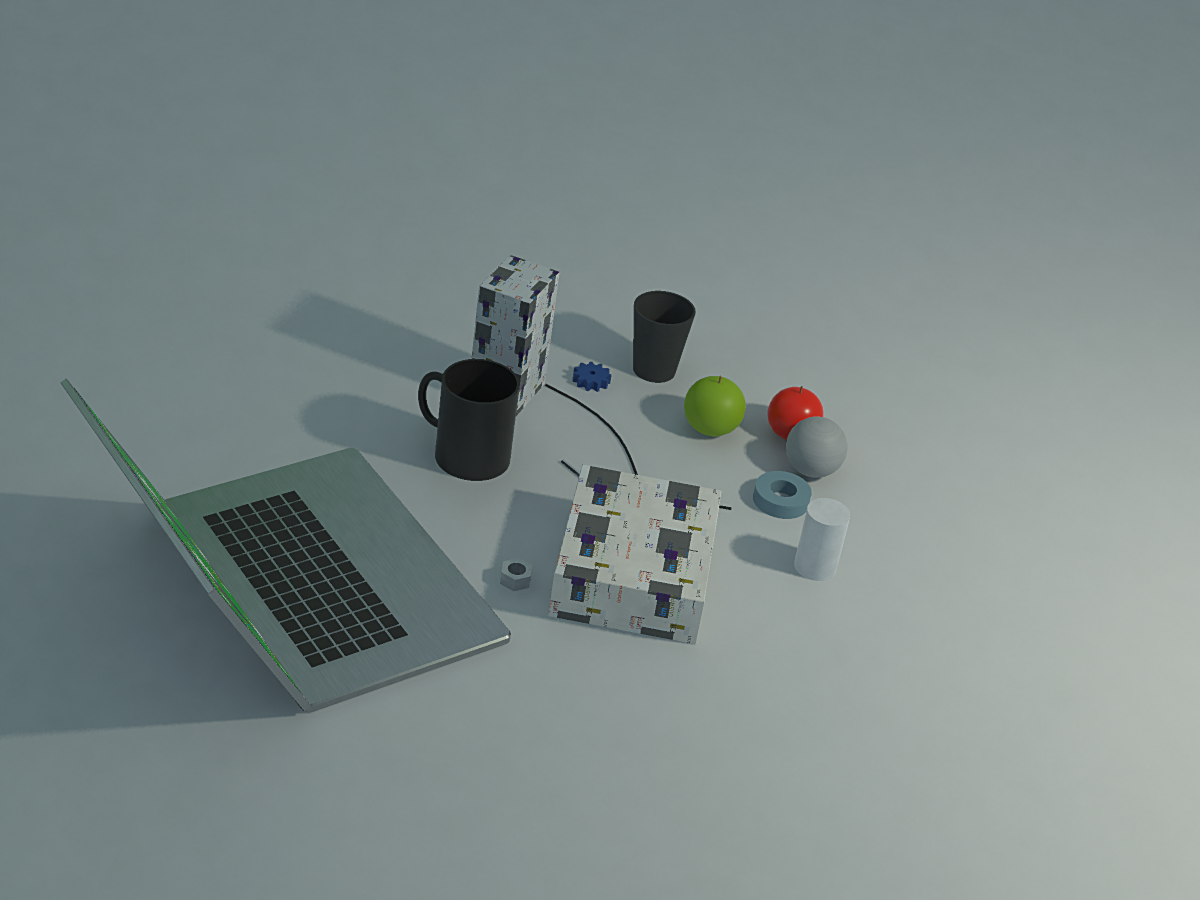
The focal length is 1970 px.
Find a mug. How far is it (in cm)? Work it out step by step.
Position in the image: (473, 418)
Edge pixels: (458, 477), (472, 359)
Apparent size = sqrt((472 - 458)^2 + (477 - 359)^2) = 119 px
Actual size: about 13.9 cm
Distance from the camera = focal length * actual size / apparent size = 1970 * 13.9 / 119 = 230.1 cm
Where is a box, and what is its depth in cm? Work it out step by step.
Position in the image: (636, 554)
Edge pixels: (563, 539), (709, 567)
Apparent size = sqrt((709 - 563)^2 + (567 - 539)^2) = 149 px
Actual size: about 16.0 cm
Distance from the camera = focal length * actual size / apparent size = 1970 * 16.0 / 149 = 211.5 cm
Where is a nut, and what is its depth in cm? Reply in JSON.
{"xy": [519, 576], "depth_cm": 214.2}
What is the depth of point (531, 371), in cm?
239.7
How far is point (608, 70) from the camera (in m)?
3.18
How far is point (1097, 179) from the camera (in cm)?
309.3
